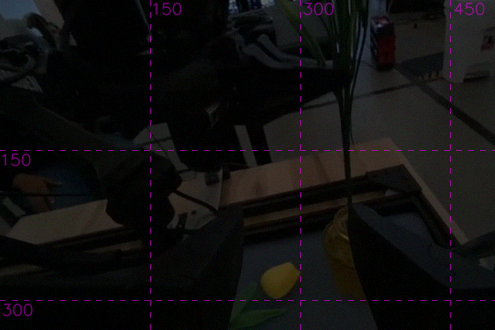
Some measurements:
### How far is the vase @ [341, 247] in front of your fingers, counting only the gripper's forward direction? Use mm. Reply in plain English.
Estimated 157 millimetres.

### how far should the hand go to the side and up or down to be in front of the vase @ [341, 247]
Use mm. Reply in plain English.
Shift it 61 millimetres right and 127 millimetres down.

